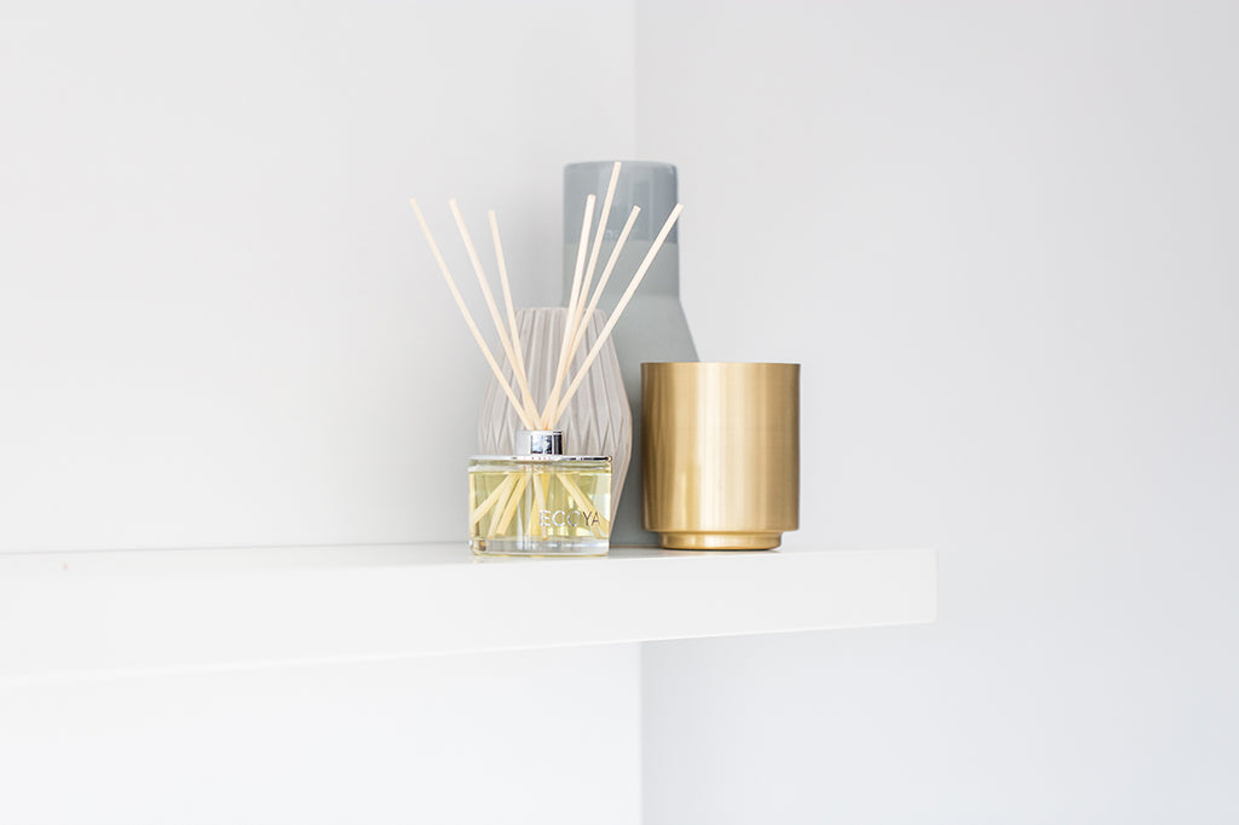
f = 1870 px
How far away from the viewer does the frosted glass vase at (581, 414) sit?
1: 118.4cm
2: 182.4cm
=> 1
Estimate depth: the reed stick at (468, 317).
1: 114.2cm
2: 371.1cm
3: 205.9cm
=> 1
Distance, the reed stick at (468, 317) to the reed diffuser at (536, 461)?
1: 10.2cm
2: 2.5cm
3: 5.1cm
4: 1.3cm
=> 1
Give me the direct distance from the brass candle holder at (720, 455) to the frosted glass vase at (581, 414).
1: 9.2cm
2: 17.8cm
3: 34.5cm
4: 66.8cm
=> 1
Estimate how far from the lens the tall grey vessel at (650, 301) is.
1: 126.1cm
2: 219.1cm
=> 1
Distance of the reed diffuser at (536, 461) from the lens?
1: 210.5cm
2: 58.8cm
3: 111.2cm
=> 3
